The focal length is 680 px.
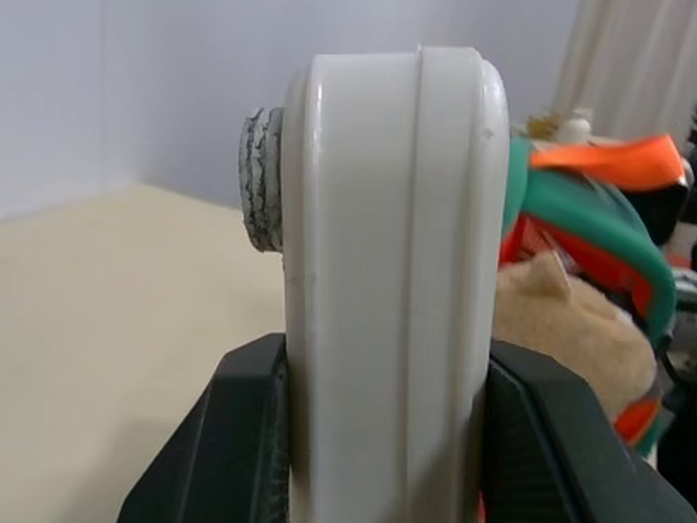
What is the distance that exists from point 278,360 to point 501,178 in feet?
0.116

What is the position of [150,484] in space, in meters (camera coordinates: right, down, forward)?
(-0.019, 0.022, 0.063)

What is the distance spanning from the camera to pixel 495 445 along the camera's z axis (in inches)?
3.14

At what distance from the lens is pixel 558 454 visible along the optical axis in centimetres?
6.4

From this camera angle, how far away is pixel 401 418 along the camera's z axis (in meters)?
0.081

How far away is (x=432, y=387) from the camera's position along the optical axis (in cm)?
8.1

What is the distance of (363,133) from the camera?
8.0cm

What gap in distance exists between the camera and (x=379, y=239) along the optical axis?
8.0cm

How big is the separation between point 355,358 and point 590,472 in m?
0.030

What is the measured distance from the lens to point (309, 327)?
0.081 meters

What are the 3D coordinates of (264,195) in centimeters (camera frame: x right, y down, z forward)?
(-1.1, -0.9, 8.9)

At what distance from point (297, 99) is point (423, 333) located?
0.032 m

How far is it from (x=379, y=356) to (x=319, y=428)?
0.012m

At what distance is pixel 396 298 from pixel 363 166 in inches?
0.64

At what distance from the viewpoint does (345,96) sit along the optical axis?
0.270 feet

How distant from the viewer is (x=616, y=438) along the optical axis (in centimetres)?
6.6

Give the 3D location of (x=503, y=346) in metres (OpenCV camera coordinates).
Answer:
(0.021, 0.012, 0.090)

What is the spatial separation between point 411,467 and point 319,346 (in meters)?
0.019
